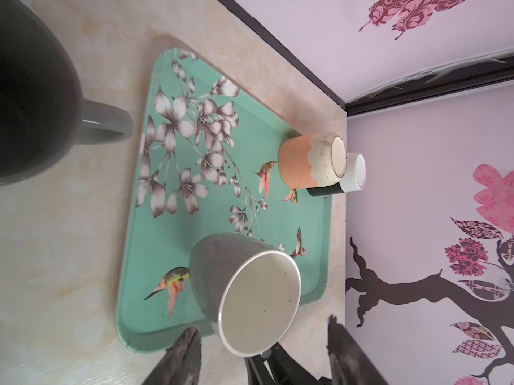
**Counting sideways only, which of the handle seen at (108, 122) or the black mug seen at (2, 113) sits farther from the left side of the frame?**
The handle.

**Suppose the black mug seen at (2, 113) were carried across to the other side of the gripper. Would the gripper then be to the left of it, as the camera sees it?**
Yes.

